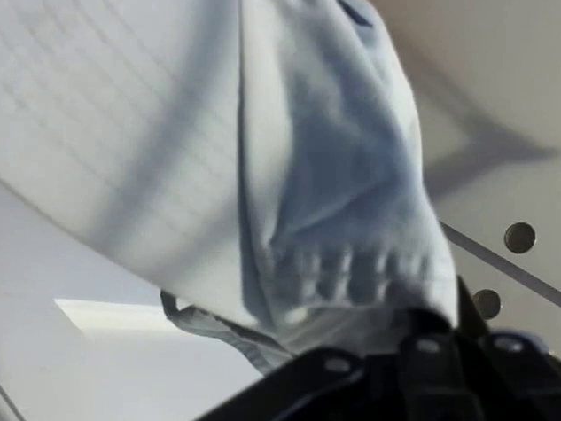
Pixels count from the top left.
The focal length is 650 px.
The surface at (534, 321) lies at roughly 1190 millimeters from the camera.
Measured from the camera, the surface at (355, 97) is 161 millimeters away.
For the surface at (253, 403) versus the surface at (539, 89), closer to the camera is the surface at (253, 403).
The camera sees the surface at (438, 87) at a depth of 1335 millimeters.
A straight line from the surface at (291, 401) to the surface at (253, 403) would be 6 millimeters long.
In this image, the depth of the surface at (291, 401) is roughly 107 millimeters.
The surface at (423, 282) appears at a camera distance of 147 millimeters.
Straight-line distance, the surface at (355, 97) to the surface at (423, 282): 49 millimeters.
